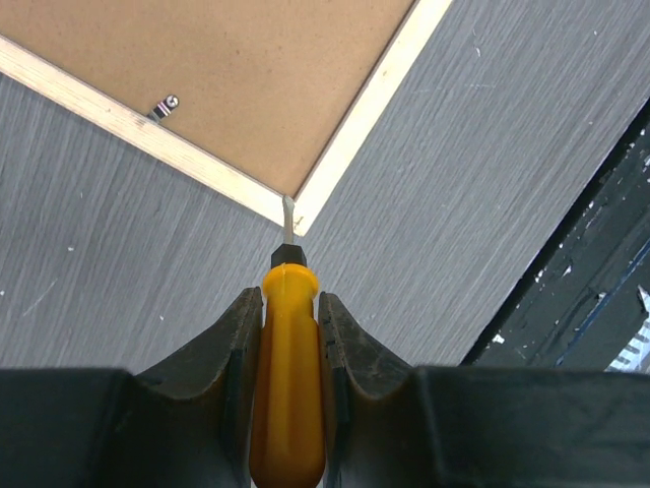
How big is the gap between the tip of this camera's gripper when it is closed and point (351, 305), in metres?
0.17

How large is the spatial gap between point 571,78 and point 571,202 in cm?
8.1

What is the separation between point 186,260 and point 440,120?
7.21 inches

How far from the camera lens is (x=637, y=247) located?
0.33 meters

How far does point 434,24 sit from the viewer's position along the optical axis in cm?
24.7

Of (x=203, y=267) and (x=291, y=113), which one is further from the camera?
(x=203, y=267)

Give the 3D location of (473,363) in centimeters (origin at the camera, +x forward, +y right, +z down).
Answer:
(34.3, 11.3, 9.1)

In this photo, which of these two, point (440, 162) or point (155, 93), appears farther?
point (440, 162)

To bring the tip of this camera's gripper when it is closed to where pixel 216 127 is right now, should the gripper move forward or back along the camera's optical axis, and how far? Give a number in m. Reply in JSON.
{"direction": "forward", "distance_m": 0.100}

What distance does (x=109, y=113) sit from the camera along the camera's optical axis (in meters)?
0.23

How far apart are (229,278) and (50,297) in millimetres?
117

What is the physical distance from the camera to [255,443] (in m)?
0.10

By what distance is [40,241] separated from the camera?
261mm

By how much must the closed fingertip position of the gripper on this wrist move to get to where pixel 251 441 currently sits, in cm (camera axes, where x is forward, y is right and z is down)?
(-5.1, -0.4, 2.6)

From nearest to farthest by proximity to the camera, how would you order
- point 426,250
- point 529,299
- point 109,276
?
point 109,276, point 426,250, point 529,299

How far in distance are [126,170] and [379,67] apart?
0.520 ft

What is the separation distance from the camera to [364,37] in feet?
0.80

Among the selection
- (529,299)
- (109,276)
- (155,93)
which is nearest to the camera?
(155,93)

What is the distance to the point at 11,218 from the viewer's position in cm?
25.4

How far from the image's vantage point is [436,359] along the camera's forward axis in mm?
336

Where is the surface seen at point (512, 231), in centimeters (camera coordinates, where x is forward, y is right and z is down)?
(31.1, 12.8, -0.9)

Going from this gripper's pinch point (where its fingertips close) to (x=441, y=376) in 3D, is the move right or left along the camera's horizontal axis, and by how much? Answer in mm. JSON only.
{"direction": "right", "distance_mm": 22}

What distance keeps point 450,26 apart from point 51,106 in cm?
23.3

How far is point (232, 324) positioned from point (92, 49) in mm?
196

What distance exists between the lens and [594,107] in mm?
289

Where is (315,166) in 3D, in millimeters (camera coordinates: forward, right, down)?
(264, -6, -47)

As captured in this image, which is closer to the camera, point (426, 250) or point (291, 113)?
point (291, 113)
